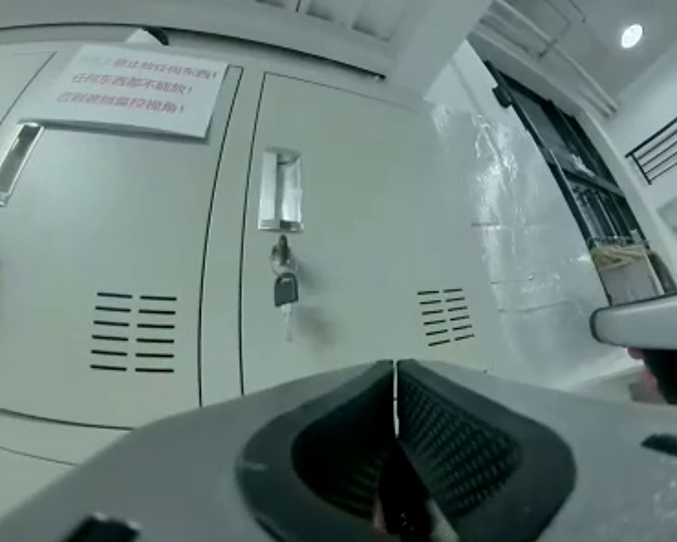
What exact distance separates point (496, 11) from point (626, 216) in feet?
11.208

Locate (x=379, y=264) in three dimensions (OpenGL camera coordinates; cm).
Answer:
(4.2, 0.6, -28.4)

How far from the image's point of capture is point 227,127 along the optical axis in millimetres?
279

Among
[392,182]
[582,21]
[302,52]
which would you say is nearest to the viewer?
[392,182]

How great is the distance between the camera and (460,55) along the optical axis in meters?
1.697

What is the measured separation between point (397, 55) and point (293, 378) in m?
1.396

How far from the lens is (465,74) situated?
5.159 ft

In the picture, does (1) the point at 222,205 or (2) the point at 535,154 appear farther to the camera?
(2) the point at 535,154

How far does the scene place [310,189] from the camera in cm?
28.7

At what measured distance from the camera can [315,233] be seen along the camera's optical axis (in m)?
0.273

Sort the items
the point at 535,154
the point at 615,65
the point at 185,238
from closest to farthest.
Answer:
the point at 185,238 → the point at 535,154 → the point at 615,65

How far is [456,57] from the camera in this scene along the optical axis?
5.419 feet

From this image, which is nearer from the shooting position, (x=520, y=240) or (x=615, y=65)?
(x=520, y=240)

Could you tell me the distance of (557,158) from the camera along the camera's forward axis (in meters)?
2.151

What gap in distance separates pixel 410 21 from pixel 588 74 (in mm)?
4819

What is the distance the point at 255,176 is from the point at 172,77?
181 millimetres

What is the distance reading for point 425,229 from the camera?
0.319 meters

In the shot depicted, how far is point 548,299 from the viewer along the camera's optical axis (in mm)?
421

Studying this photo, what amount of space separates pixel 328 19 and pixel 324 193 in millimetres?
1314

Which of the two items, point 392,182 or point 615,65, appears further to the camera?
point 615,65

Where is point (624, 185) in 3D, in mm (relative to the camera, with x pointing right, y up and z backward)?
(4509, 1206, -2839)

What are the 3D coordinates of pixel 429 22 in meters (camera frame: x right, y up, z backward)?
(0.345, 1.034, -0.834)

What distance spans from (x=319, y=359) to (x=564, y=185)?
2.961 metres
